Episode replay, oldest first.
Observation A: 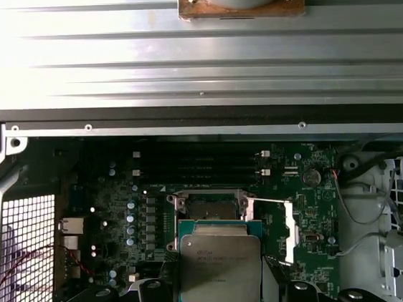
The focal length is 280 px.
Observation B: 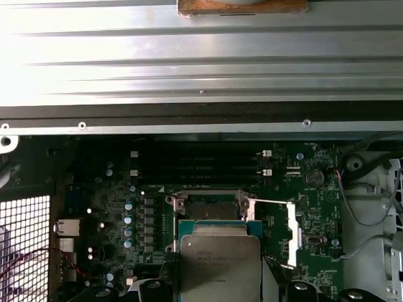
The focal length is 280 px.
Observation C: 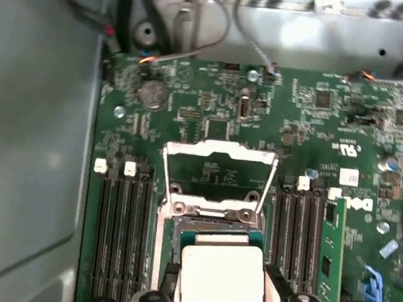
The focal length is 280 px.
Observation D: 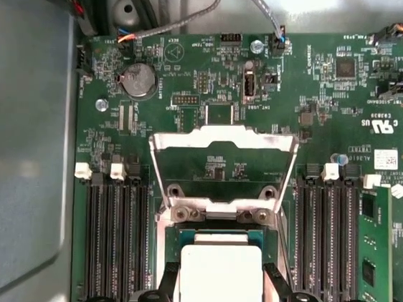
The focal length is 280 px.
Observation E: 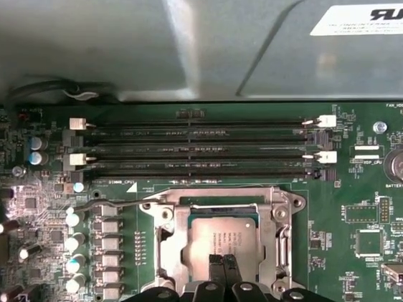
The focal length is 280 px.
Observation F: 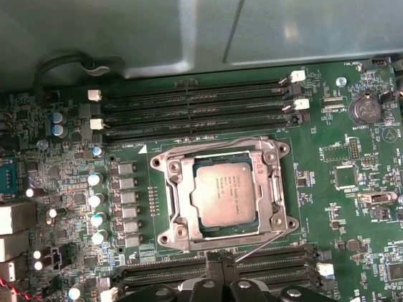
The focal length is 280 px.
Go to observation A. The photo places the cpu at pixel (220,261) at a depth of fifteen centimetres.
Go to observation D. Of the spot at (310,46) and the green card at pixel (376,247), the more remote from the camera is the spot at (310,46).
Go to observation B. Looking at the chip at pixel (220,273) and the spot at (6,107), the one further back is the spot at (6,107).
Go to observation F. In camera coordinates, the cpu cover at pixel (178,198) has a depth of twenty centimetres.
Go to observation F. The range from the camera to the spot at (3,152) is twenty centimetres.
